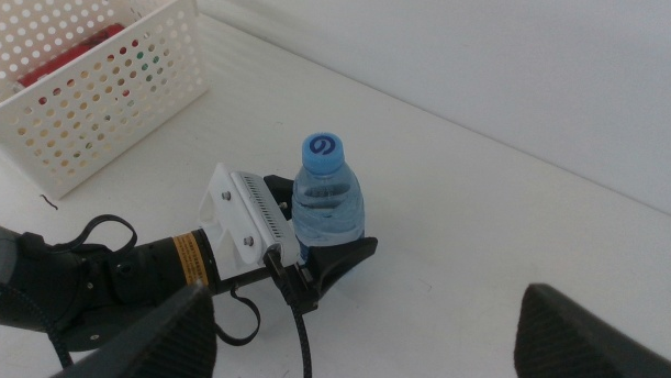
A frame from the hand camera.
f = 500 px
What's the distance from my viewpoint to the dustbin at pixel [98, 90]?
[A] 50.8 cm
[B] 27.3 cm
A
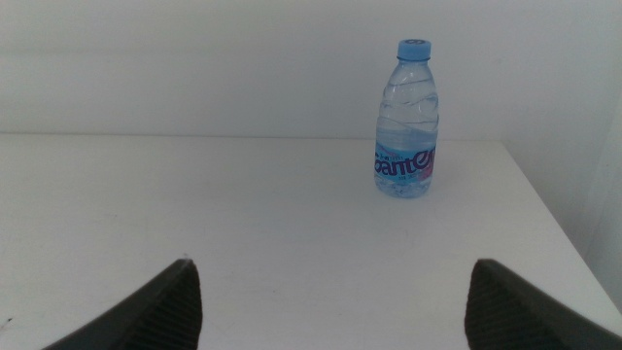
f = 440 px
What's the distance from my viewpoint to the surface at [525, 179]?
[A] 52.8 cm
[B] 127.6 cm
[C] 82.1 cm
A
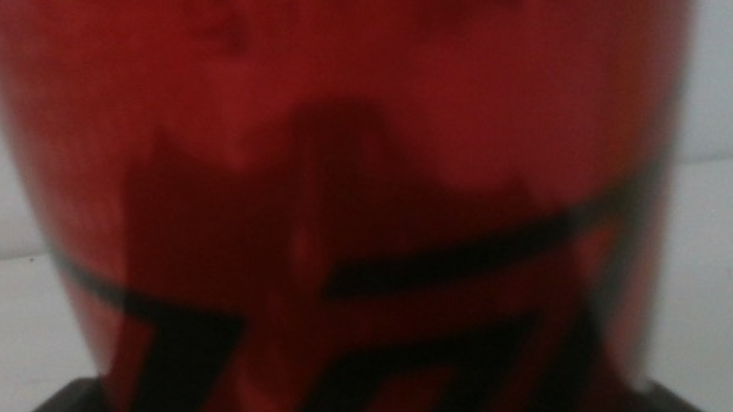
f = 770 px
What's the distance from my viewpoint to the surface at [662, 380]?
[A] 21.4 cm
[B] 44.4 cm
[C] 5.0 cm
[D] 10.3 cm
A
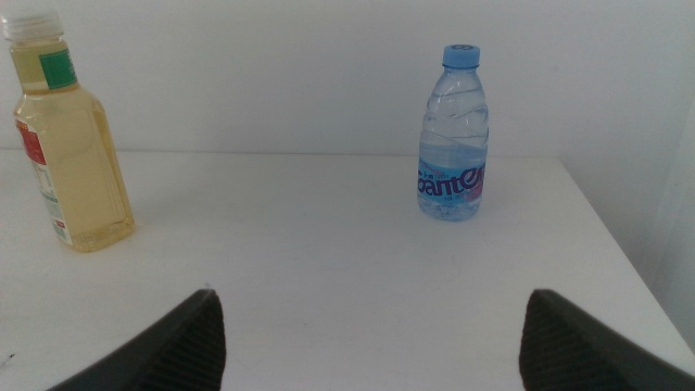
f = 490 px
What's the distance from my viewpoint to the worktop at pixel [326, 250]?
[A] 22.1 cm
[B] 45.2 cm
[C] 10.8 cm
B
